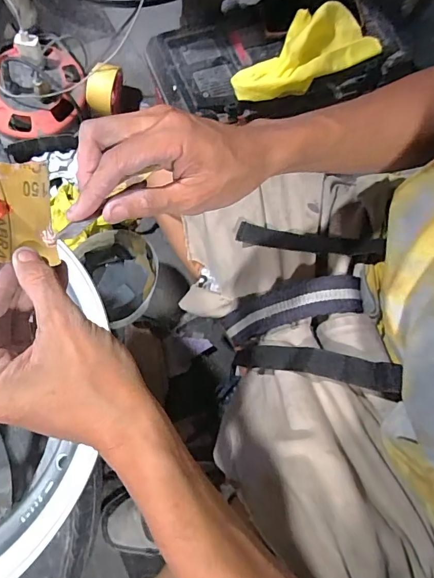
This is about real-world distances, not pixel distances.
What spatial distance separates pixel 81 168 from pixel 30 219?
0.052 m

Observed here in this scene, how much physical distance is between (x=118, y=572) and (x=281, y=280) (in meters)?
0.553

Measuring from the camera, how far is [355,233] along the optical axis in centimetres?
46.2

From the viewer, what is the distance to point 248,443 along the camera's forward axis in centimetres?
41.5

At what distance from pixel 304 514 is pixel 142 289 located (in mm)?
443

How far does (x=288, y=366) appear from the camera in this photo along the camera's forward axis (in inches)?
16.11

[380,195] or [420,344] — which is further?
[380,195]

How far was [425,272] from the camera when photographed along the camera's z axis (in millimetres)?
326

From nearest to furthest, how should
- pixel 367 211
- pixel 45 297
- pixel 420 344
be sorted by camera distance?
pixel 45 297 < pixel 420 344 < pixel 367 211

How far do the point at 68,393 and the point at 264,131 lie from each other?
235 mm

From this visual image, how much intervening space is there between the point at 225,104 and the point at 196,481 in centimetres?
55.8

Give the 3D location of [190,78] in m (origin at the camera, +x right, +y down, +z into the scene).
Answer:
(-0.047, -0.335, 0.615)

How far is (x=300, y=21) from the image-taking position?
635 millimetres

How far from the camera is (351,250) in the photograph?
1.440 feet

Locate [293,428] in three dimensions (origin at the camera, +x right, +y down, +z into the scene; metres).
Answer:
(0.062, 0.120, 0.382)

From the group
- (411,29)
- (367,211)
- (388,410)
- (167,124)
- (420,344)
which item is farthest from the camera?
(411,29)

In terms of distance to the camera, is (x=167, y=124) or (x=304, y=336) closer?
(x=167, y=124)

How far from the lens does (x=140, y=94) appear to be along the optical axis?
80.8cm

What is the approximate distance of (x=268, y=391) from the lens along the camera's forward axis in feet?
1.440

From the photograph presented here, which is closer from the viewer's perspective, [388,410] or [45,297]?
[45,297]

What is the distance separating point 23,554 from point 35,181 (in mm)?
310

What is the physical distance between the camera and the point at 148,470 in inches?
8.31

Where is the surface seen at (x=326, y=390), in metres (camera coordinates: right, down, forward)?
(0.096, 0.091, 0.406)
